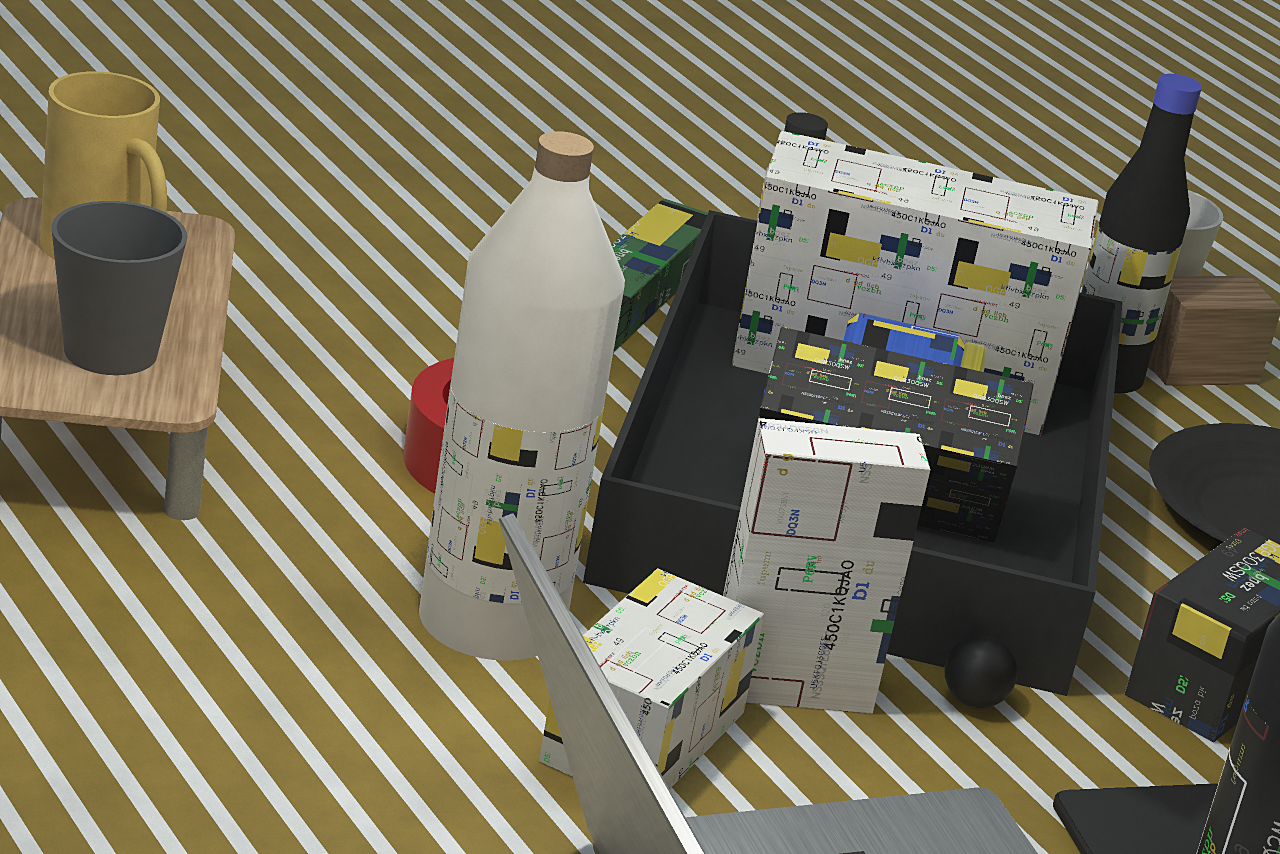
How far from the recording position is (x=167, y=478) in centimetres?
177.1

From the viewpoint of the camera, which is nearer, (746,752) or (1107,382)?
(746,752)

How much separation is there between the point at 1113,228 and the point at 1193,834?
55.5cm

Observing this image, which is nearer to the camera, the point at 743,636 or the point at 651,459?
the point at 743,636

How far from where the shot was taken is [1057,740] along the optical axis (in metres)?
1.719

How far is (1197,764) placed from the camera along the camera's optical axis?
1720 millimetres

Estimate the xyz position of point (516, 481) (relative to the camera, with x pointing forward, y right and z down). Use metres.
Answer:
(1.641, -0.069, 0.031)

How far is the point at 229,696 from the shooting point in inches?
64.23

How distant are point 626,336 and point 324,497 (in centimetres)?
32.0

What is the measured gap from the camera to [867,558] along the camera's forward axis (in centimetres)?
165.7

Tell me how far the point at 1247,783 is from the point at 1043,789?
0.183 metres

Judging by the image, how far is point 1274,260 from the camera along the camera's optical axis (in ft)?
7.724

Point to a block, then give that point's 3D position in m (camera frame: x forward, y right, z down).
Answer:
(1214, 331), at (2.121, 0.416, -0.069)

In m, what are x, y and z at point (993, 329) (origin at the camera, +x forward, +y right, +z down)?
(1.990, 0.240, -0.066)

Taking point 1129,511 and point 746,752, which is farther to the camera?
point 1129,511

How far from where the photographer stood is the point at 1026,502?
6.396 ft

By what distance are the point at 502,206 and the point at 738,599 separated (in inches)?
25.08

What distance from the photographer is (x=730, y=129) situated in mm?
2413
